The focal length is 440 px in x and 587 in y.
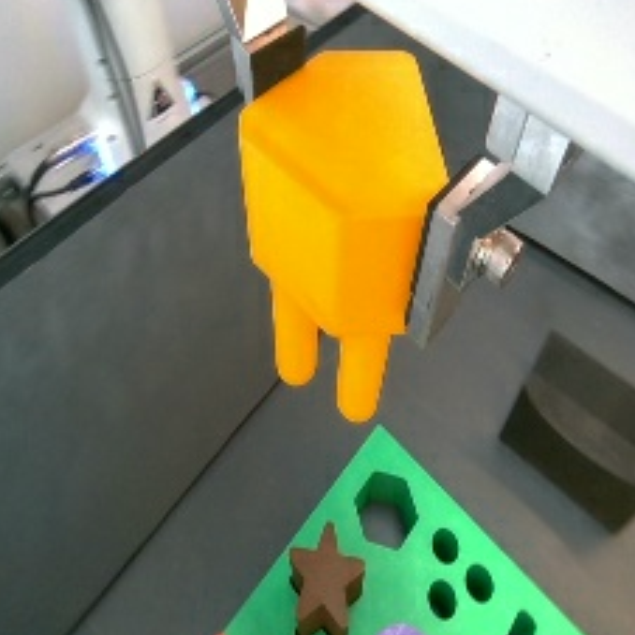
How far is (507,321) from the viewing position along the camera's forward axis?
53.0 centimetres

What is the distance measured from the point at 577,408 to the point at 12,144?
2.924ft

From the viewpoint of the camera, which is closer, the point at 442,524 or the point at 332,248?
the point at 332,248

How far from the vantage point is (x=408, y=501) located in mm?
386

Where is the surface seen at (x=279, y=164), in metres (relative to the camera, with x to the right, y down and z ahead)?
(-0.011, -0.034, 0.132)

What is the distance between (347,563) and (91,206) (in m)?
0.314

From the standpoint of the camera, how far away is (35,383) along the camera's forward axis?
35.7 centimetres

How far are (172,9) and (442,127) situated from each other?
1.982 ft

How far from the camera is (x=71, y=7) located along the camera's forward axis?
1.567ft

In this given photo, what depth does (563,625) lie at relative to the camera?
12.85 inches

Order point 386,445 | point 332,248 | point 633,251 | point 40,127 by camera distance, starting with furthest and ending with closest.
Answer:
point 40,127
point 633,251
point 386,445
point 332,248

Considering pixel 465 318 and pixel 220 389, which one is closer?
pixel 220 389

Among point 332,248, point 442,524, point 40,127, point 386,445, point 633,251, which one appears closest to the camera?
point 332,248

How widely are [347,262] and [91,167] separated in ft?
2.024

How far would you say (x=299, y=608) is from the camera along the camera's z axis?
0.290m

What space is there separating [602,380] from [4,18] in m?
0.903

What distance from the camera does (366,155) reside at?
0.134 meters

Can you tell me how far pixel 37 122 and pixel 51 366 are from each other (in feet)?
1.825

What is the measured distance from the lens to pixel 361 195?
0.123 m

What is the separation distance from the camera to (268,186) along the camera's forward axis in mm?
140

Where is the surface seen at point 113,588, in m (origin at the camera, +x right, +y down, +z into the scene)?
(-0.184, 0.184, 0.393)

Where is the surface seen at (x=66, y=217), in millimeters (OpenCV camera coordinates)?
(-218, -65, 379)
